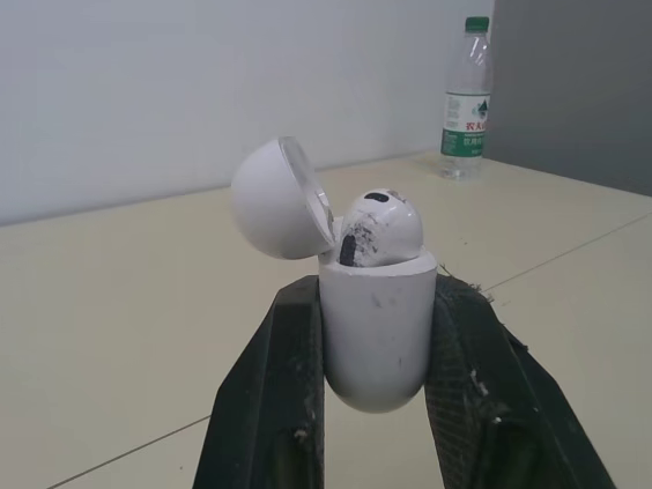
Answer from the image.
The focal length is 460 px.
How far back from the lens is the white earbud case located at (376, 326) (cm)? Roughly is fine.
7cm.
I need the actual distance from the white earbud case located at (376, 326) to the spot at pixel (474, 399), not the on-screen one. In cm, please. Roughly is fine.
2cm.
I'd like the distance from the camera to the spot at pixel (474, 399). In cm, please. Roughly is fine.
6cm.
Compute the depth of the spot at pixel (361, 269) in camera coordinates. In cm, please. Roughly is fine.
7cm.
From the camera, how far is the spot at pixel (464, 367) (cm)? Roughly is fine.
6cm.
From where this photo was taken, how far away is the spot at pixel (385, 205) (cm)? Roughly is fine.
8cm.
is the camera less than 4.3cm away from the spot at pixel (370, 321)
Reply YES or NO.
NO.
